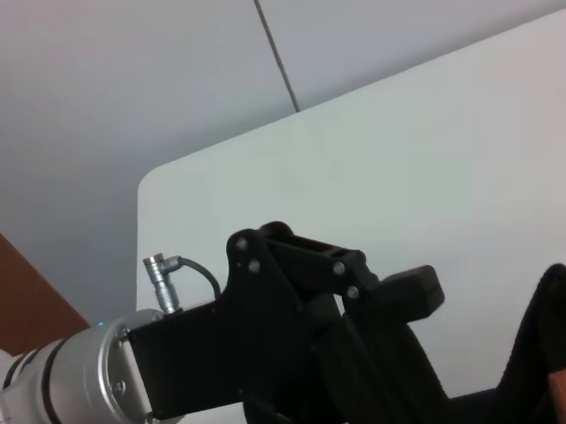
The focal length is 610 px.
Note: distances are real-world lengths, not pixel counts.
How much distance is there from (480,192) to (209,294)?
0.784 ft

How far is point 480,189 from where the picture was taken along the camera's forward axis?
1.606ft

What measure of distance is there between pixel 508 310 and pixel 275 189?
0.807ft

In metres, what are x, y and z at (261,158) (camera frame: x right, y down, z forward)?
(-0.021, -0.055, 0.617)

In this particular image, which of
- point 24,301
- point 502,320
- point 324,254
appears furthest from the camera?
point 24,301

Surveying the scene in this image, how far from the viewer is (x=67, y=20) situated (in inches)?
23.24

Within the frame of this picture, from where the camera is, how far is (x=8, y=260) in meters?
1.240

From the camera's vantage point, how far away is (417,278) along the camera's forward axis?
0.204 m

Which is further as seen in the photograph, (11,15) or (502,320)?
(11,15)

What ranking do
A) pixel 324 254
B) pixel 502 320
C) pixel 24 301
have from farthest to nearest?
1. pixel 24 301
2. pixel 502 320
3. pixel 324 254

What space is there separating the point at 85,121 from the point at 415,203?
37.7 cm

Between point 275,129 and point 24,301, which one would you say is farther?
point 24,301

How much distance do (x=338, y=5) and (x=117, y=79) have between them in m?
0.240

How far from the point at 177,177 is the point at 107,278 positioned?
0.905 ft

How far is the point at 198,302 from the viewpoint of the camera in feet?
1.703

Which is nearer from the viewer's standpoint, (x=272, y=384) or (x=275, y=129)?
(x=272, y=384)

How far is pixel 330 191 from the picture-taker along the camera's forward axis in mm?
546

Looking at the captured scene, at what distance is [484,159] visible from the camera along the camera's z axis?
0.512 meters

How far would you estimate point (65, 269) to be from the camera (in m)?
0.825

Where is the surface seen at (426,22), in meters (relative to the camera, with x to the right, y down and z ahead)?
(0.149, -0.196, 0.631)

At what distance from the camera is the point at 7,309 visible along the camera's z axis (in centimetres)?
118.7

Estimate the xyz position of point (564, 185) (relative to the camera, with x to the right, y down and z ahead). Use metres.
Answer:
(0.214, -0.020, 0.465)

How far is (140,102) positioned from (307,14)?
202mm
